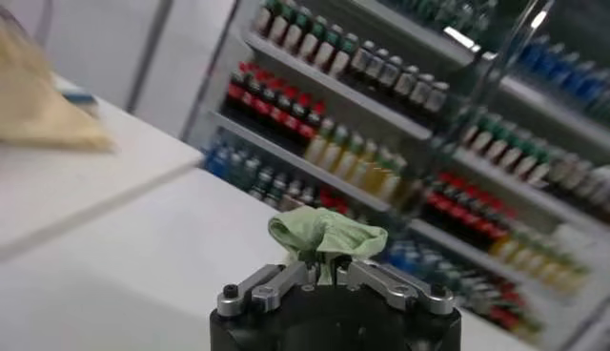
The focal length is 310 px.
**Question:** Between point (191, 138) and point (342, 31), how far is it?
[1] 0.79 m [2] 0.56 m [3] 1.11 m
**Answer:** 1

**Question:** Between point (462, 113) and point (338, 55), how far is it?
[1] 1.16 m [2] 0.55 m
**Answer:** 2

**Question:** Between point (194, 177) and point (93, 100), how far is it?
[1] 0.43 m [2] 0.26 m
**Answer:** 2

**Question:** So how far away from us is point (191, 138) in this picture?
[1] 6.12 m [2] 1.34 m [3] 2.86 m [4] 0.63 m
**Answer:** 2

